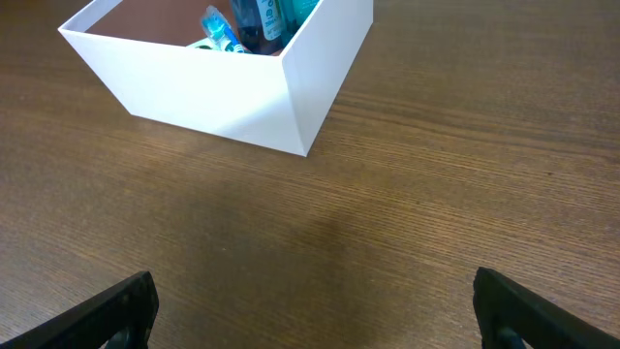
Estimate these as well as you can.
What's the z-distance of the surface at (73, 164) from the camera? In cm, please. About 29.1 cm.
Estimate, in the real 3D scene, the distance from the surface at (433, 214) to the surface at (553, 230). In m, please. ~0.070 m
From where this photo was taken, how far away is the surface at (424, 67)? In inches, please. The surface at (424, 67) sits about 11.4 in away.
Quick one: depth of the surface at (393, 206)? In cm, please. Approximately 21.7 cm.
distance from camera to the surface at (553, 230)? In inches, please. 7.5 in from the camera.
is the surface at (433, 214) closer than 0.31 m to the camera yes
